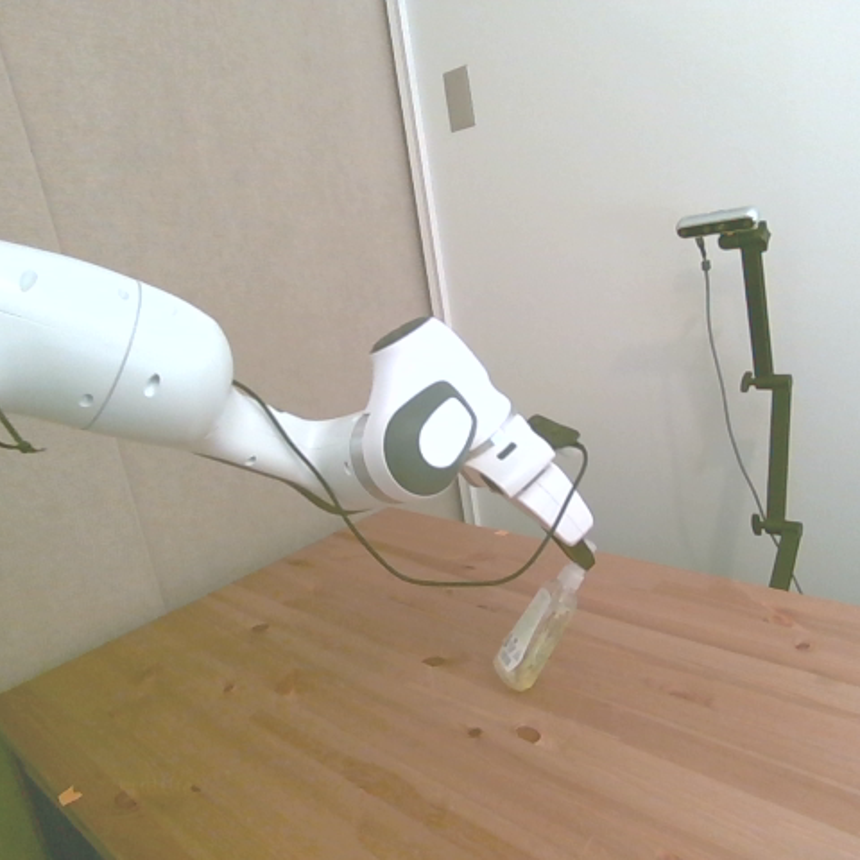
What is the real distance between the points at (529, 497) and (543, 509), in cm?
1.8
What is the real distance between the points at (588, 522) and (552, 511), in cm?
4.1
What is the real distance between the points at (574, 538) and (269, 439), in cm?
30.1
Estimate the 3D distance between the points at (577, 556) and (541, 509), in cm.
15.1
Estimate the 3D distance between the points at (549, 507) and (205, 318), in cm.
34.5
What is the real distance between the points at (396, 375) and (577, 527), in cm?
22.7
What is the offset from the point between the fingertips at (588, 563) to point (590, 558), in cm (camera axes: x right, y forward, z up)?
0.0, -1.2, 0.8
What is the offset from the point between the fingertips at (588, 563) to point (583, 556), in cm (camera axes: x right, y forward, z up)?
-0.9, -1.9, 1.2
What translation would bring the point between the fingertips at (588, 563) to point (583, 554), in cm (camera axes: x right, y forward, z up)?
-0.9, -2.0, 1.4
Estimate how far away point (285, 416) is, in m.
0.661
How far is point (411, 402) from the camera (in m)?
0.625
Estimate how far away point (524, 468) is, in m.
0.668
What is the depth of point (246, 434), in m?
0.621
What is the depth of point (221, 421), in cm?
53.1
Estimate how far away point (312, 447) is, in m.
0.678
